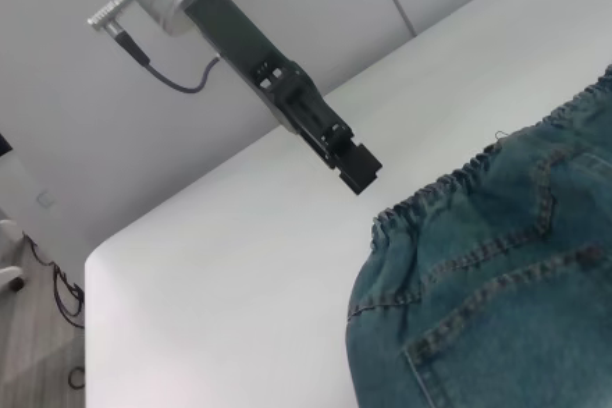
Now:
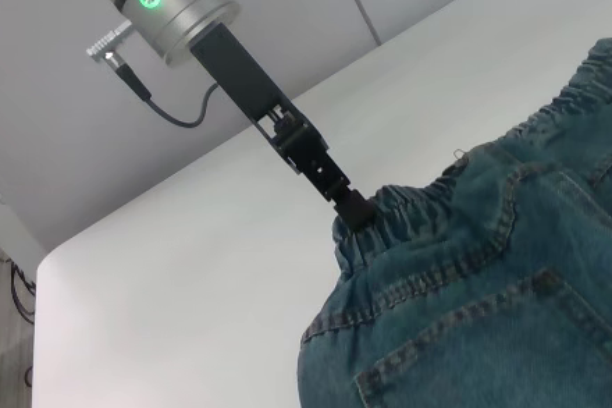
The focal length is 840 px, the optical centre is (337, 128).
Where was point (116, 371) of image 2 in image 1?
[167, 352]
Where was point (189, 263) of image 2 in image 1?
[235, 249]
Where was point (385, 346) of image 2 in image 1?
[433, 317]
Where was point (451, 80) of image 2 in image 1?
[488, 65]
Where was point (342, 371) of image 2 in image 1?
[392, 341]
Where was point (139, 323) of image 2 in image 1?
[188, 307]
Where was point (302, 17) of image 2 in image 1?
[338, 10]
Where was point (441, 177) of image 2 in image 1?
[481, 153]
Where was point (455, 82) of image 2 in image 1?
[492, 68]
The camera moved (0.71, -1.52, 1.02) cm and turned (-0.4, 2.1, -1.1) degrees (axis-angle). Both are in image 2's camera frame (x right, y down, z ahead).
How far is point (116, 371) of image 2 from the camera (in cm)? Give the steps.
Same point in image 1: (167, 352)
Lens distortion: small
Corrected for the turn = (167, 352) rotated by (0.4, -2.1, 1.1) degrees = (131, 344)
Parallax in y = 344 − 371 = -27 px
Pixels from centre = 344 − 128 = 216 px
Depth = (focal length × move down − pixels from centre × move ahead) ÷ parallax = (840 × (-1.52) − 216 × 1.02) ÷ (-27) = (-1276.8 − 220.32) ÷ (-27) = -1497.12 ÷ (-27) = 55.4 cm
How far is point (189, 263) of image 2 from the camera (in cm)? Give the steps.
Same point in image 1: (235, 249)
Lens distortion: small
Corrected for the turn = (235, 249) rotated by (0.4, -2.1, 1.1) degrees = (201, 241)
Parallax in y = 241 − 263 = -22 px
Pixels from centre = 241 − 128 = 113 px
Depth = (focal length × move down − pixels from centre × move ahead) ÷ parallax = (840 × (-1.52) − 113 × 1.02) ÷ (-22) = (-1276.8 − 115.26) ÷ (-22) = -1392.06 ÷ (-22) = 63.3 cm
